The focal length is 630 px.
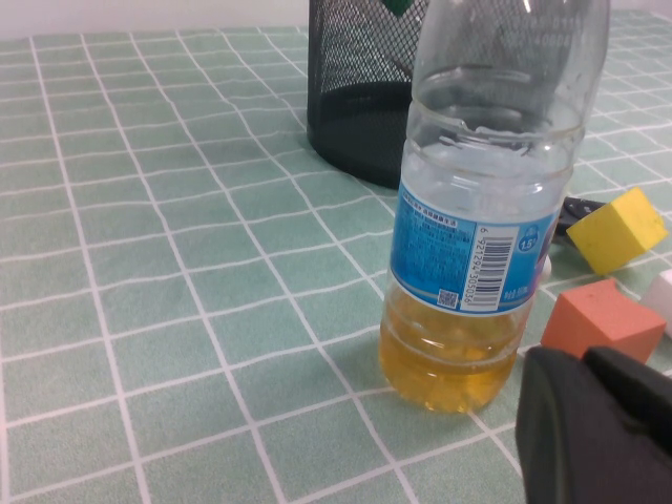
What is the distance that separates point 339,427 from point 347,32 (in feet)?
1.013

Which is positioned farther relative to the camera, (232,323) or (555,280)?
(555,280)

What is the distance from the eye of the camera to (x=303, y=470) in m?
0.258

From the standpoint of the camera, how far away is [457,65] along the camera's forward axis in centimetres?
21.0

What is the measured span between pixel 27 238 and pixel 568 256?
32.9 centimetres

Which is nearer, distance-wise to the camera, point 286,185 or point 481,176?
point 481,176

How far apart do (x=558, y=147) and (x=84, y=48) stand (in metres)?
0.571

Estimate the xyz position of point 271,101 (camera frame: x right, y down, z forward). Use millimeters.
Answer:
(-54, -144, 572)

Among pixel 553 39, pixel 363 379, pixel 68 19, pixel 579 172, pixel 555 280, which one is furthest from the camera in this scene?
pixel 68 19

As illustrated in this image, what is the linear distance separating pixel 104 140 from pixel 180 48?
0.740ft

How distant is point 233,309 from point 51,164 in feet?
0.676

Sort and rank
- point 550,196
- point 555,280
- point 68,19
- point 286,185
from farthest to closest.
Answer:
point 68,19 > point 286,185 > point 555,280 > point 550,196

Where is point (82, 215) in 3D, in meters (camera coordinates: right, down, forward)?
(-0.156, -0.028, 0.399)

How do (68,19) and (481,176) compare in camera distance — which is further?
(68,19)

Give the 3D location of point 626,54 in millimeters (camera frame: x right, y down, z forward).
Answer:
(347, -244, 753)

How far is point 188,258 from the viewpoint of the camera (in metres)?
0.370

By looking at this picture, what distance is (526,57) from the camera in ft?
0.662

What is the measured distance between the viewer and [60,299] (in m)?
0.333

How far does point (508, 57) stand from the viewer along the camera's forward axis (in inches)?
7.98

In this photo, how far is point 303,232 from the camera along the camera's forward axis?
401mm

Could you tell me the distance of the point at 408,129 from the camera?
233 millimetres

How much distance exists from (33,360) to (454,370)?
19.3 cm

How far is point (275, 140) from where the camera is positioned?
50.7 centimetres
